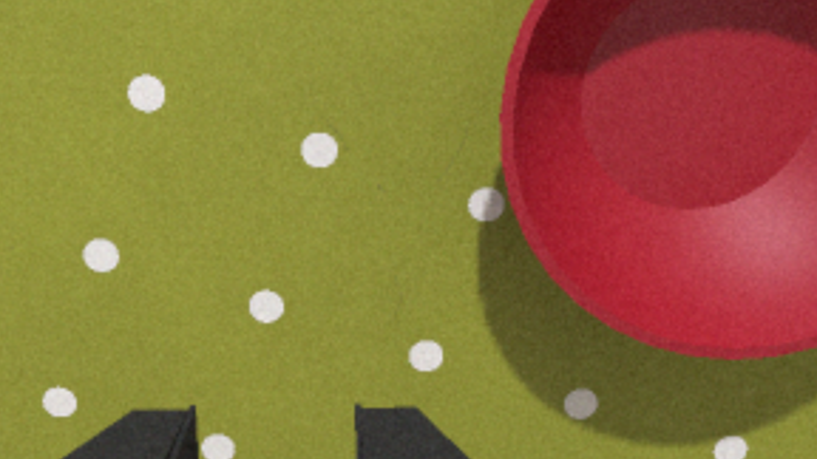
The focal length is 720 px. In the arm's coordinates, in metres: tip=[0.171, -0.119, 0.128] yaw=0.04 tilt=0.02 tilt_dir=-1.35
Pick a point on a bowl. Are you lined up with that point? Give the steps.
Bowl: pixel (767, 97)
Where the gripper would land: (315, 195)
Gap right in the image: about 0.122 m
Gap up in the image: about 0.028 m
Image right, in the arm's axes = (cos(yaw), sin(yaw)) = (cos(0.04), sin(0.04)) = (0.999, 0.040)
Image up, in the arm's axes = (-sin(yaw), cos(yaw)) = (-0.040, 0.999)
Move = gap right * image right + gap up * image up = 0.122 * (0.999, 0.040) + 0.028 * (-0.040, 0.999) = (0.121, 0.033) m
Target = tip + move = (0.171, -0.119) + (0.121, 0.033) = (0.292, -0.086) m
Length of the move = sqrt(0.121^2 + 0.033^2) = 0.125 m
Lined up (within 0.02 m)? 0.125 >= 0.02, so no
